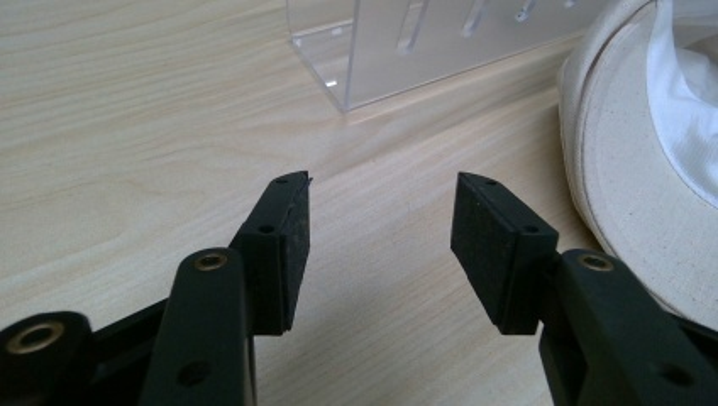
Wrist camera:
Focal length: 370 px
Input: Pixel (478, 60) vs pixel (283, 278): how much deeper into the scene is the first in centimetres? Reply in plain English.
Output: Around 12.9 cm deeper.
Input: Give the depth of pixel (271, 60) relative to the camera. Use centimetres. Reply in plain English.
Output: Maybe 19.7 cm.
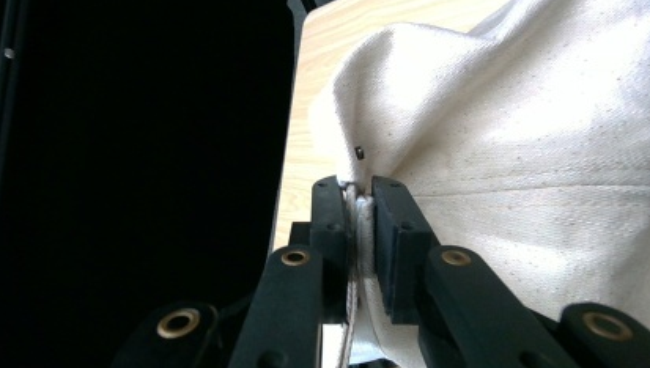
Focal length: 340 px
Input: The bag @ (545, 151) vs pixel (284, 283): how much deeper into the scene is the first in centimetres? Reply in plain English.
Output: Around 8.6 cm deeper.
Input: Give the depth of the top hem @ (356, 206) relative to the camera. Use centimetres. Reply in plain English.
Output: Maybe 9.5 cm.
